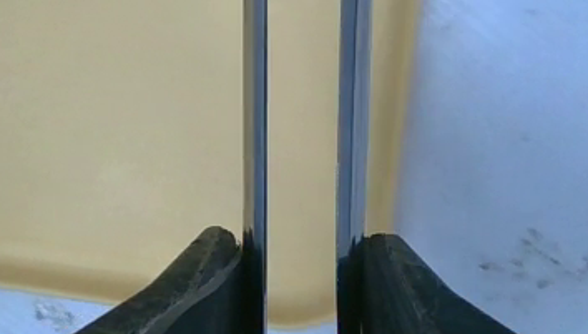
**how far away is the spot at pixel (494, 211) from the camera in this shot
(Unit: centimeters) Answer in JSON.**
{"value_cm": 24.0}

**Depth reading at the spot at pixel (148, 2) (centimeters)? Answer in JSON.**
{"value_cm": 24.3}

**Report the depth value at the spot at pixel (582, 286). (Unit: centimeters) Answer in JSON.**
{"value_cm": 23.9}

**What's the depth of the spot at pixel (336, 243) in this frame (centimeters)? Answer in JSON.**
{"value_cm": 24.4}

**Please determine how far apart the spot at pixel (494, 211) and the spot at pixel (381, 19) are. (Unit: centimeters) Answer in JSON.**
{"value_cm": 7.4}

